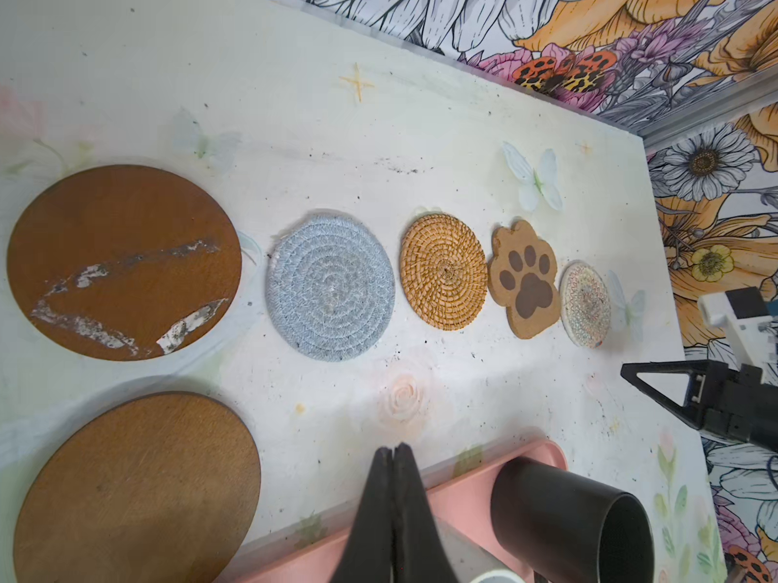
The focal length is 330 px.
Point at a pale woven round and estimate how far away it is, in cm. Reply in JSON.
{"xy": [443, 265], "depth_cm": 31.6}
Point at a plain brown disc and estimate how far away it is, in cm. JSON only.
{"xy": [141, 499], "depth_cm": 18.1}
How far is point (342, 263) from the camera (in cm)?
26.2
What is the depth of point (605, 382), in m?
0.43
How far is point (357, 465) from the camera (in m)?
0.25
